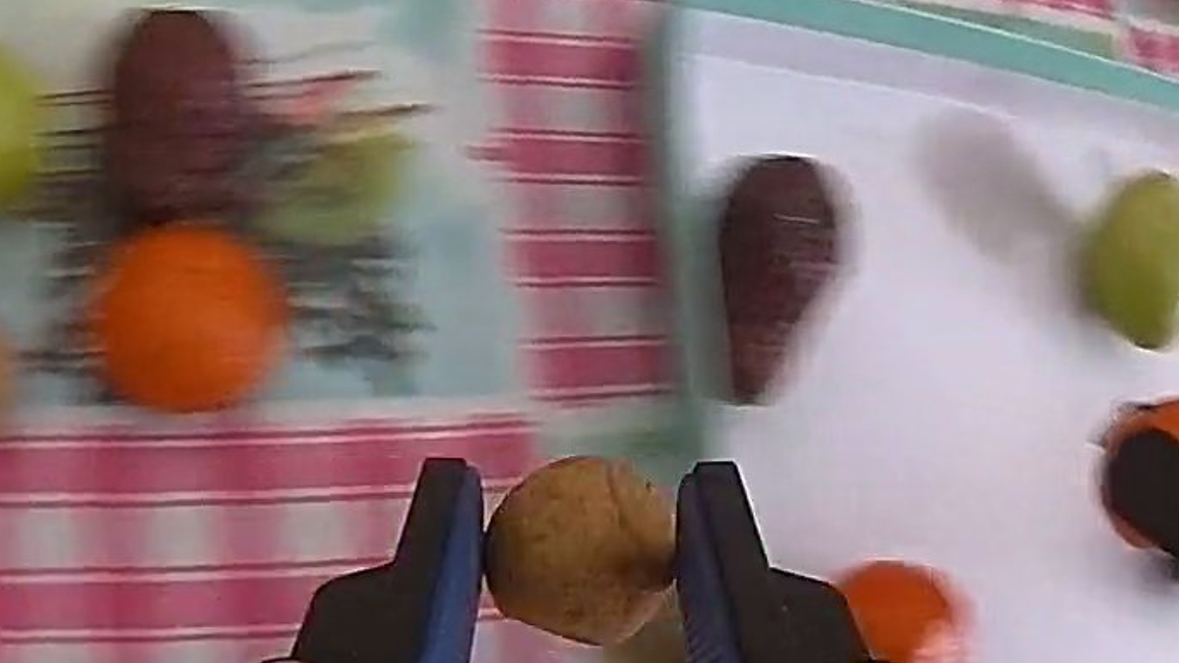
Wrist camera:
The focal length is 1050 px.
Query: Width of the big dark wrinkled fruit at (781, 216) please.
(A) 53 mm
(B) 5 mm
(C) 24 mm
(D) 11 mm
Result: C
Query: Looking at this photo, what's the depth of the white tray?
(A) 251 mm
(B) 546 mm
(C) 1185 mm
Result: A
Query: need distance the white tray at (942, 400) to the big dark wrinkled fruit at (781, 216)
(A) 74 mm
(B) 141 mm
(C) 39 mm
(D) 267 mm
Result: A
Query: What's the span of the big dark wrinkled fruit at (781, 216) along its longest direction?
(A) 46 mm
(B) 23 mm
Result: A
